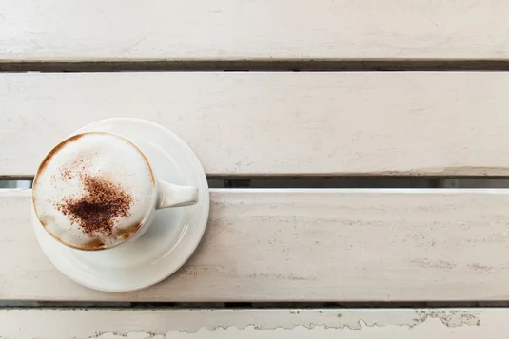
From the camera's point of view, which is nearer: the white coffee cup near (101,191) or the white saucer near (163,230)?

white coffee cup

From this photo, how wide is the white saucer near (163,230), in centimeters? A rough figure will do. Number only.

13

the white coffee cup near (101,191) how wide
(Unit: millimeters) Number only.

82

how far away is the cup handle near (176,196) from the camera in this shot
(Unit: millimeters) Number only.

489

